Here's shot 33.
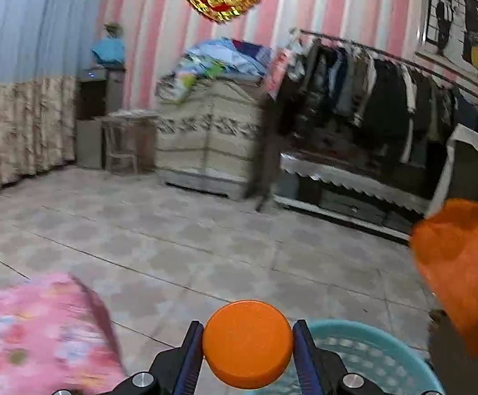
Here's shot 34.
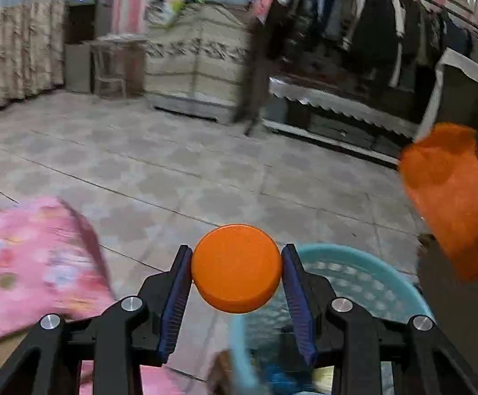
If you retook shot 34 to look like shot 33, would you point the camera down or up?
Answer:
up
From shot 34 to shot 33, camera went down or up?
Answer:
up
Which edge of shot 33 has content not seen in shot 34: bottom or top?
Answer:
top
